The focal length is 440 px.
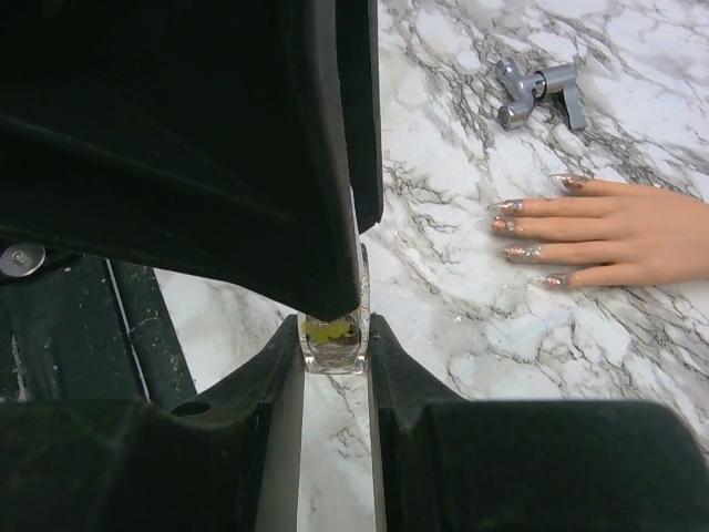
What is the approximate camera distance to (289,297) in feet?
0.33

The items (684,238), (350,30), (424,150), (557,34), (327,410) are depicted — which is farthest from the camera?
(557,34)

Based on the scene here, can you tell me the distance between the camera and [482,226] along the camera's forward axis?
33.9 cm

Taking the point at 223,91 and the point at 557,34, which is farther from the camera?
the point at 557,34

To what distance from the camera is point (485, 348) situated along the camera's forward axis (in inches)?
11.40

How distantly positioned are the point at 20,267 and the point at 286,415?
0.992 feet

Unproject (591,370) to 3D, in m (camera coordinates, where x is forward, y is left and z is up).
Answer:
(0.285, -0.154, -0.067)

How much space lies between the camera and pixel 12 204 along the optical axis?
0.230 ft

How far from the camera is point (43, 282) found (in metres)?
0.30

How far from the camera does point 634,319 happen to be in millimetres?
304

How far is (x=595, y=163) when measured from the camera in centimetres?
37.9

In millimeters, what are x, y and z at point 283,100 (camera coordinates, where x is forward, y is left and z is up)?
(64, 11, 25)

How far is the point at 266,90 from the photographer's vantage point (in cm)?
6.2

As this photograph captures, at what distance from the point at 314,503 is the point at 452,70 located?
40.2cm

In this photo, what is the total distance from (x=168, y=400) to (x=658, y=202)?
1.196 ft

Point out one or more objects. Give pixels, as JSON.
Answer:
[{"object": "small clear glass polish bottle", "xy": [334, 347]}]

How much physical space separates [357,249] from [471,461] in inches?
2.44

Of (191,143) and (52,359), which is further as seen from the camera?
(52,359)
